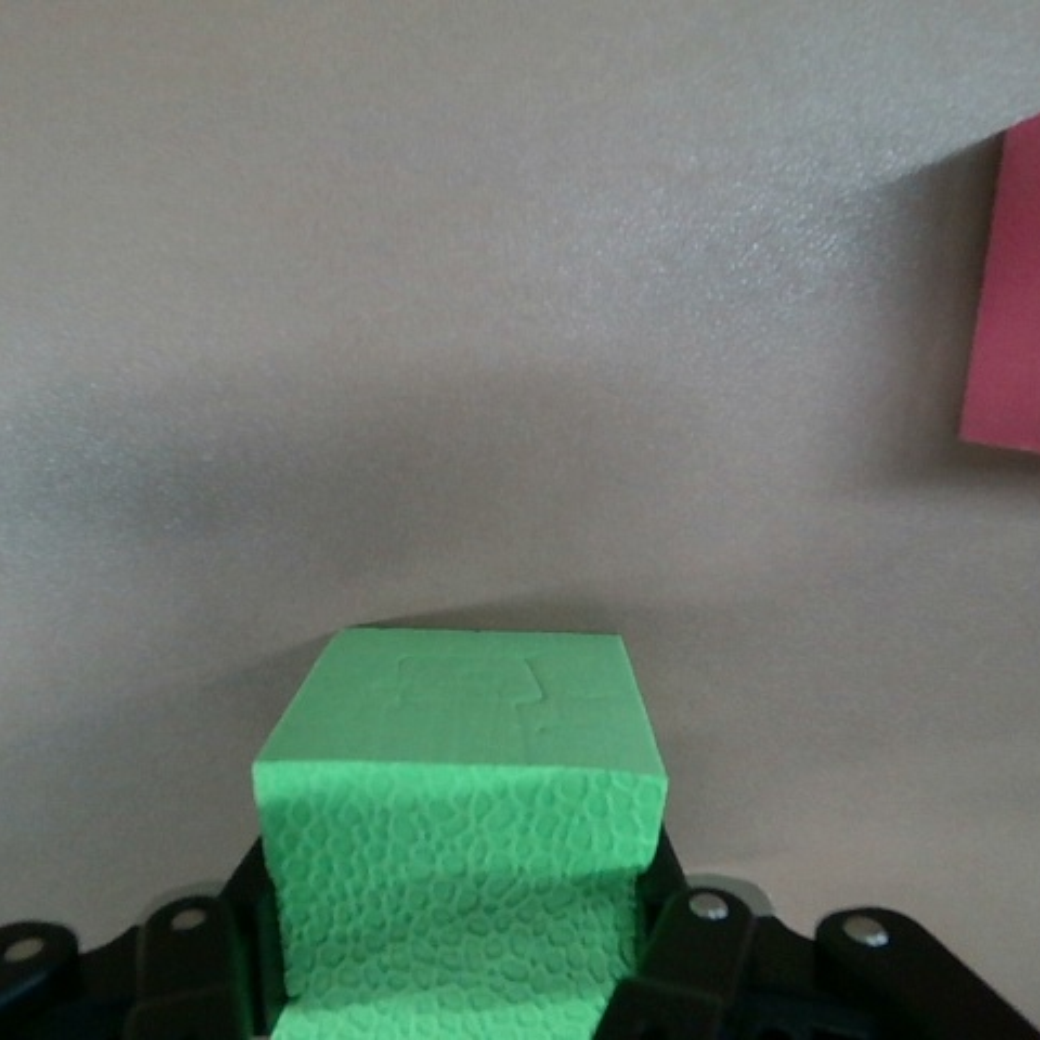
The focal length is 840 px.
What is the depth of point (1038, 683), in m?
0.182
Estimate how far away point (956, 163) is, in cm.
16.2
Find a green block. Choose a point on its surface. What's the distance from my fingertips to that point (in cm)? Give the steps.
Where the fingertips would meet: pixel (467, 828), depth ≈ 16.4 cm
Green block: pixel (462, 785), depth ≈ 12.2 cm
Ahead = object depth - fingertip depth = 12.2 - 16.4 = -4.2 cm
Right of the fingertips ≈ 0.2 cm
Down from the fingertips ≈ -2.2 cm
Total distance = √(ahead² + right² + down²) = √((-4.2)² + 0.2² + (-2.2)²) = 4.7 cm
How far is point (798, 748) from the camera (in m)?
0.185
